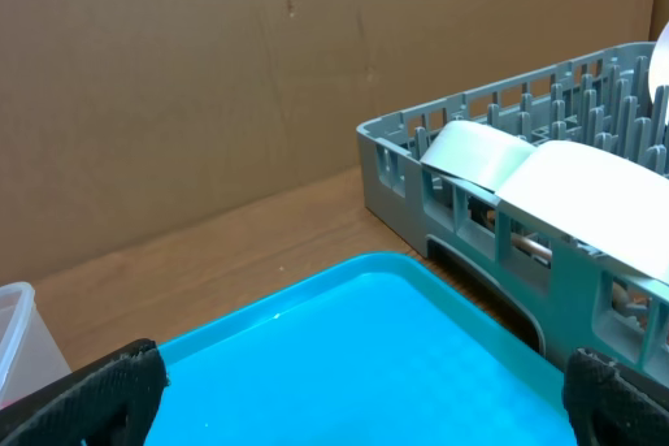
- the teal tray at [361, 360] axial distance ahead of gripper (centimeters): 16.0
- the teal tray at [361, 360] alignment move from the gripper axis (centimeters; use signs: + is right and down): (-0.2, 16.2)
